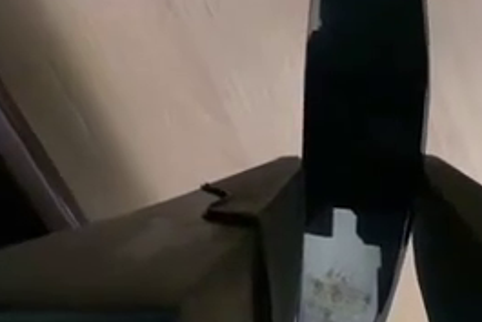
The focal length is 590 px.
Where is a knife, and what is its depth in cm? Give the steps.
Location: (361, 28)
Opposite edges: (304, 79), (426, 84)
Size in pixels = √((426 - 304)² + (84 - 79)²) = 122 px
True size ≈ 2.0 cm
Depth = focal length × true size / size in pixels = 590 × 2.0 / 122 = 9.7 cm
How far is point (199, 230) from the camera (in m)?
0.073
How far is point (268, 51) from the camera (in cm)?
14.7
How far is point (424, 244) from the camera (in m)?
0.096
